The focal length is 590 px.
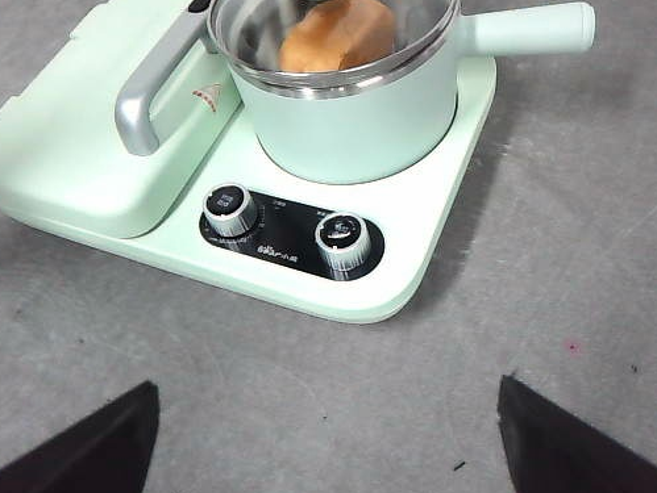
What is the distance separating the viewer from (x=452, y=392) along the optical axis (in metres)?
0.377

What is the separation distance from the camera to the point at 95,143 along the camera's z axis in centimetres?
42.9

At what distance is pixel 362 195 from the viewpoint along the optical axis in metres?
0.408

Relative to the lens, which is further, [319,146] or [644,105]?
[644,105]

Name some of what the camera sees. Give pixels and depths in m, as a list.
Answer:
- potato (336, 33): 0.376 m
- bare grey desk (635, 272): 0.401 m

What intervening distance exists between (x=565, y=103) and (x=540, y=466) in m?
0.455

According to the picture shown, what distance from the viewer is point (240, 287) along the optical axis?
15.65 inches

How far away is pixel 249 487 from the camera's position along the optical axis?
14.36 inches

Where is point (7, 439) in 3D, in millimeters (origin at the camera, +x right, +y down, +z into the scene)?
(-222, 134, 410)

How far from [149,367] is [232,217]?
0.421 ft

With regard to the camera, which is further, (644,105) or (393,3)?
(644,105)

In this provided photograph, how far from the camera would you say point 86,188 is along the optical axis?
40.8 cm

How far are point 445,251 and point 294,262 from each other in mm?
120

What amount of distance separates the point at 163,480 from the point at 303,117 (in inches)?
9.65

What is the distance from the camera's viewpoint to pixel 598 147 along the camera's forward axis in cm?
46.4

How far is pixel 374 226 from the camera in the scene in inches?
15.35

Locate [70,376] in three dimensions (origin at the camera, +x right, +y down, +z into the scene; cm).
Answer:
(-18.7, 9.4, 42.9)

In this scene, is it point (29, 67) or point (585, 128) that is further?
point (29, 67)
